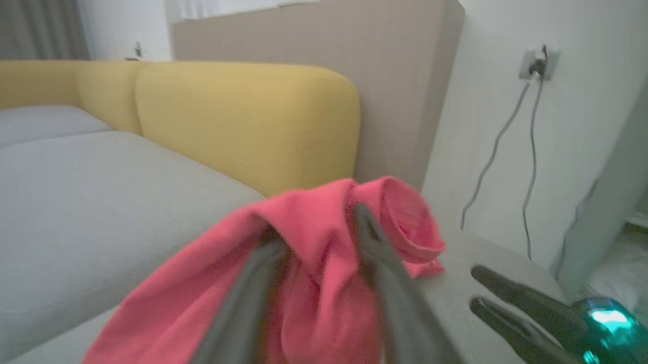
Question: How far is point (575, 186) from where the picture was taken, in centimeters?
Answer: 75.1 centimeters.

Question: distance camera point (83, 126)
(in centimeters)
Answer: I'd estimate 130.6 centimeters.

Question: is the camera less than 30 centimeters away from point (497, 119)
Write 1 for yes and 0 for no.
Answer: 0

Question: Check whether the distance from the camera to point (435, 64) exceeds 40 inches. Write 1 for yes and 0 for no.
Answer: 0

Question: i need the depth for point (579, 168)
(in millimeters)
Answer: I'd estimate 735 millimeters.

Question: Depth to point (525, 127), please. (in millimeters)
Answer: Somewhere near 798 millimeters.

